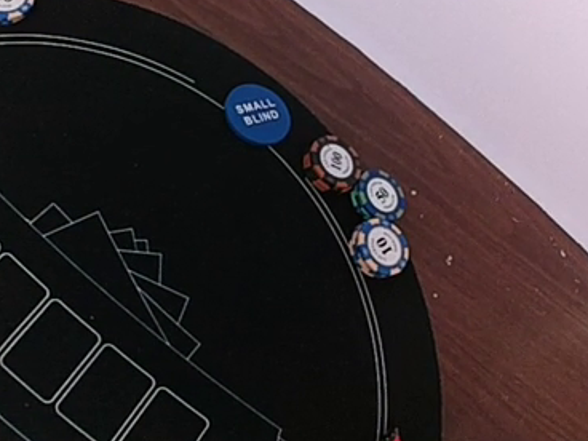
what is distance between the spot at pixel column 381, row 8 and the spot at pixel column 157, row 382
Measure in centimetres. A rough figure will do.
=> They're about 34 cm apart.
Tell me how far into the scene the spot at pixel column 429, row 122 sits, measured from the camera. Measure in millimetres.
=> Estimated at 459 mm.
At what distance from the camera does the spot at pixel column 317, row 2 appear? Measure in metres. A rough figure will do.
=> Somewhere near 0.44 m.
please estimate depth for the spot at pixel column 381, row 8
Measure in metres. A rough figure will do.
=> Looks like 0.43 m.
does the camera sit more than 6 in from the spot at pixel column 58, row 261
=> Yes.
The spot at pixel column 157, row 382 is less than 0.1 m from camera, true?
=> No.
